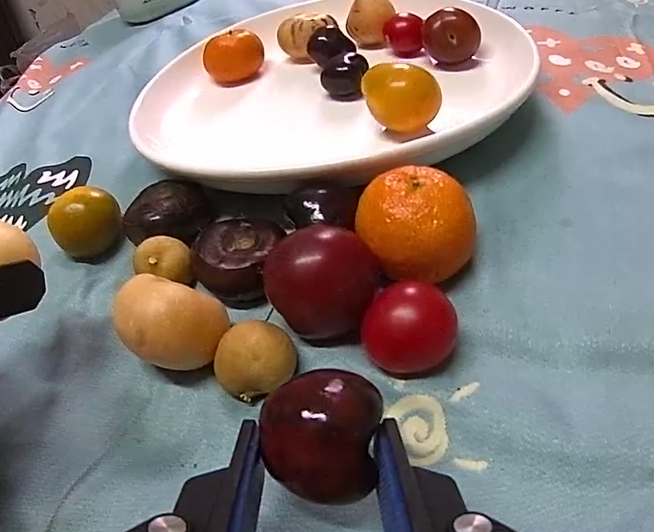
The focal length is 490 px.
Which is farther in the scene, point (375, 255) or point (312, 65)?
point (312, 65)

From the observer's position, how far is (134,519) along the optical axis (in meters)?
0.137

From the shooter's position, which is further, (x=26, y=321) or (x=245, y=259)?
(x=26, y=321)

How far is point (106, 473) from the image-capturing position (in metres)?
0.153

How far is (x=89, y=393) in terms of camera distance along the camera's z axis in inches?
7.17

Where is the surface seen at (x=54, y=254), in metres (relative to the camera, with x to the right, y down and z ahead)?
(-0.160, -0.010, 0.258)

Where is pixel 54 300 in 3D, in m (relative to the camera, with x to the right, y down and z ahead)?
(-0.142, 0.016, 0.230)

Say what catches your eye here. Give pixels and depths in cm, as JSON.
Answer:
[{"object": "dark red cherry", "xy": [322, 444], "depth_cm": 10.3}]

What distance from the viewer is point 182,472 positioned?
0.150m

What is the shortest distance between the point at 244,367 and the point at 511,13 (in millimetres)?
395

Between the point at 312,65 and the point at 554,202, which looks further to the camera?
the point at 312,65

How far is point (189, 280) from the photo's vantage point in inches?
8.27

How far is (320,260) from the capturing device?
16.5cm

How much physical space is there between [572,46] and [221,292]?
31.6 centimetres

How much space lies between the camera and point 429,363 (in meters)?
0.155

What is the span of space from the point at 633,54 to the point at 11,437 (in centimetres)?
45.5

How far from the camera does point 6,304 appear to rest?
0.480 ft

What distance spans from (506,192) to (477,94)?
88mm
